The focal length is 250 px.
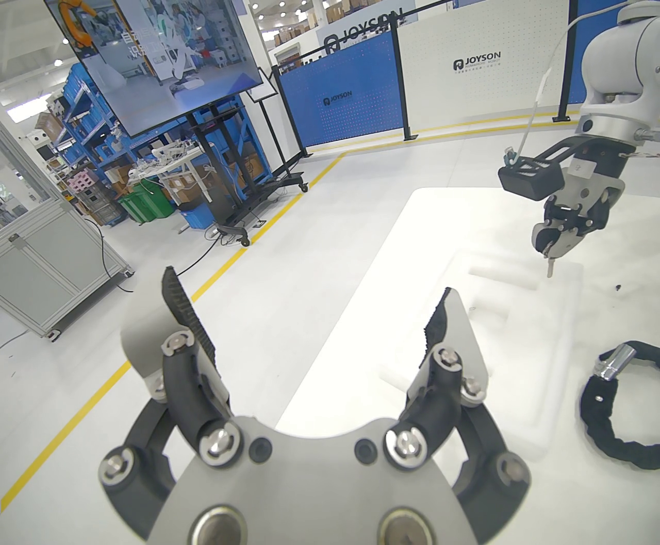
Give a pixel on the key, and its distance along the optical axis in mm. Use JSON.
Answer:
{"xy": [550, 268], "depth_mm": 356}

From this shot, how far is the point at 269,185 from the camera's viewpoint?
268.9cm

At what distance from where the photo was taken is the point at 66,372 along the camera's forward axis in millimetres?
1594

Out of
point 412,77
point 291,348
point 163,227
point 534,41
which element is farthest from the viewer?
point 163,227

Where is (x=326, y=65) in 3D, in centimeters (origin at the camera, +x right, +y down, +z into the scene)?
(13.3, -243.7, 274.3)

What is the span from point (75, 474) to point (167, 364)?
1.666m

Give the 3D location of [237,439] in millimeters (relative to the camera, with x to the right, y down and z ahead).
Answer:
(-19, 39, 58)

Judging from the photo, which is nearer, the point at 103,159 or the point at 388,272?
the point at 388,272

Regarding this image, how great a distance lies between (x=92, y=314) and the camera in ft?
6.963

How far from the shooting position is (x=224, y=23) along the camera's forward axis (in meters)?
1.916

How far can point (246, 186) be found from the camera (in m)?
2.831

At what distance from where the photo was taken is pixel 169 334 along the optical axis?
0.279 ft

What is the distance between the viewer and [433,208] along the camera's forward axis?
0.648 metres

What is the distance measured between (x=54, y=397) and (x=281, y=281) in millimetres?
1653

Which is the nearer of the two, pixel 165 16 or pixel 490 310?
pixel 490 310

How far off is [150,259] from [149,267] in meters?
0.213

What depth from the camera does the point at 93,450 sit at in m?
1.077

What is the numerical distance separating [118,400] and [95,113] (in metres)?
3.909
